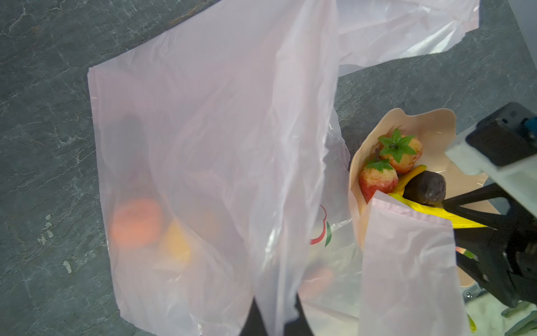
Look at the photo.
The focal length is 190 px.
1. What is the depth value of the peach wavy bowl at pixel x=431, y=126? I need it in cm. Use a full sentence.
The peach wavy bowl at pixel x=431, y=126 has a depth from the camera of 30.5 centimeters.
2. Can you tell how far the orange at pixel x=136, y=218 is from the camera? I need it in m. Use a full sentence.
The distance from the camera to the orange at pixel x=136, y=218 is 0.264 meters.
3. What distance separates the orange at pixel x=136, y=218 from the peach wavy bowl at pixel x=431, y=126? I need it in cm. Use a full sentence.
The orange at pixel x=136, y=218 and the peach wavy bowl at pixel x=431, y=126 are 46.8 centimeters apart.
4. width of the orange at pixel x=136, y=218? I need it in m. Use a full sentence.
A grasp on the orange at pixel x=136, y=218 requires a jaw opening of about 0.072 meters.
